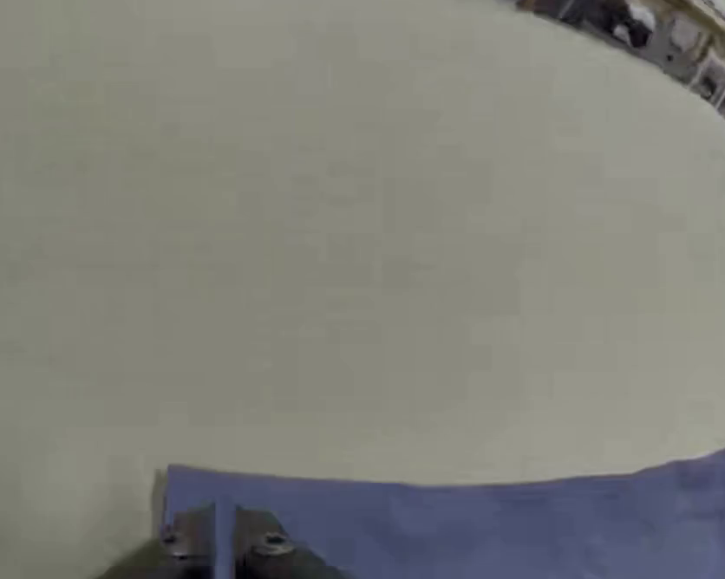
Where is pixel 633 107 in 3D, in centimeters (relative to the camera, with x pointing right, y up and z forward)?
(40.1, 24.8, 62.6)

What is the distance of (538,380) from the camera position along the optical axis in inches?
10.71

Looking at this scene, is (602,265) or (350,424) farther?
(602,265)

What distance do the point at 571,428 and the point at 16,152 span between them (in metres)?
0.35

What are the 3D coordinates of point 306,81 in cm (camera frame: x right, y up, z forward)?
(-3.7, 16.3, 36.4)

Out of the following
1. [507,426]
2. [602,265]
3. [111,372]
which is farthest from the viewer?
[602,265]

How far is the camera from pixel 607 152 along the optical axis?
1.598 feet

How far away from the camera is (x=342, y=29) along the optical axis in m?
0.45

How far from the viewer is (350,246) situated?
0.27m

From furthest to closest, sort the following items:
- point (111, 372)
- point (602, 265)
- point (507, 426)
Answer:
point (602, 265) > point (507, 426) > point (111, 372)

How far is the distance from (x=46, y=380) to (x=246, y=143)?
0.19 metres

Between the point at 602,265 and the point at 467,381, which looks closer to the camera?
the point at 467,381

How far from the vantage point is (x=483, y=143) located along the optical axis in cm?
39.5

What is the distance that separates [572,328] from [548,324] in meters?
0.02

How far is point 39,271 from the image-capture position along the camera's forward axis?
7.71 inches

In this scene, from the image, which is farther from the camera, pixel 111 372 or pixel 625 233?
pixel 625 233

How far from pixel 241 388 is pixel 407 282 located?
11.2cm

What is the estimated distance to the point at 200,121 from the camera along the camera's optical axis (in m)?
0.29

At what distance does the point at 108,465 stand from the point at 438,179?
271mm

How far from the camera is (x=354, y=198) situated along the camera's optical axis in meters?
0.30

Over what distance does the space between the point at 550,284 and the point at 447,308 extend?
0.09 meters

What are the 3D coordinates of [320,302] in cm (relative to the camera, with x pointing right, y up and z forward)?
(-2.1, -0.6, 24.6)

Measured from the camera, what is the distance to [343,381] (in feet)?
0.74
